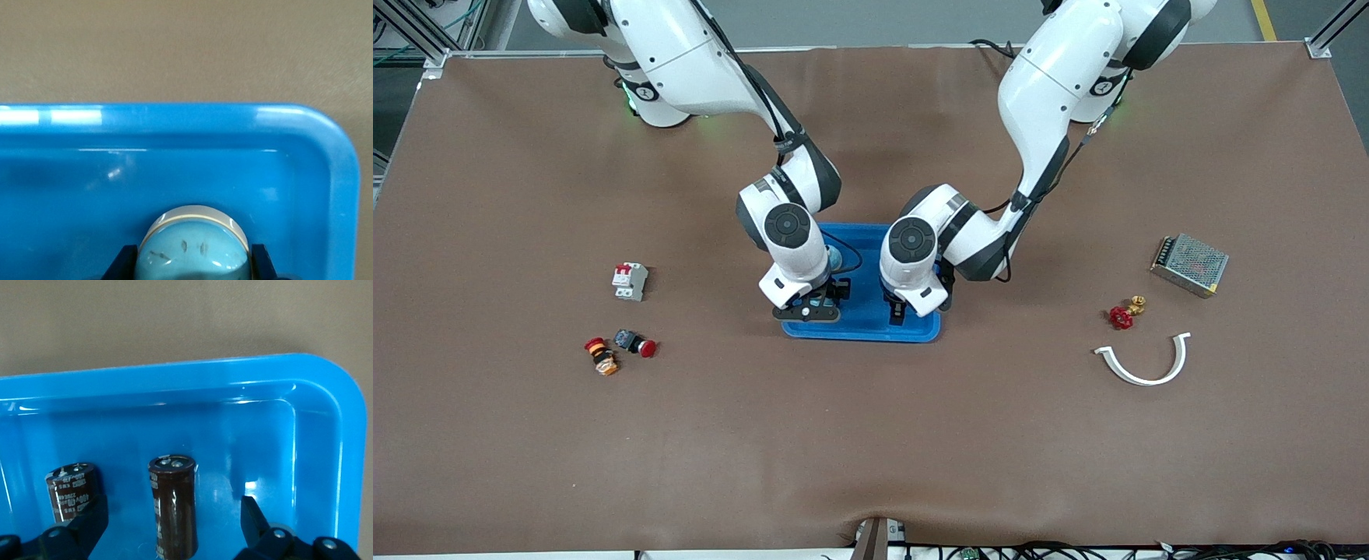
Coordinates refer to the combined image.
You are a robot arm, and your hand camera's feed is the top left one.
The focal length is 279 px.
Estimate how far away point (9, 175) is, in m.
0.164
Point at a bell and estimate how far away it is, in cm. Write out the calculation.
Pixel: (195, 265)
Edges: (136, 265), (251, 265)
Size in the image = 251 - 136 = 115 px
Real size ~ 5.6 cm
Distance = focal length * real size / size in the image = 279 * 5.6 / 115 = 13.6 cm
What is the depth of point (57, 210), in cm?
16.6
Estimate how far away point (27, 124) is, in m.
0.129
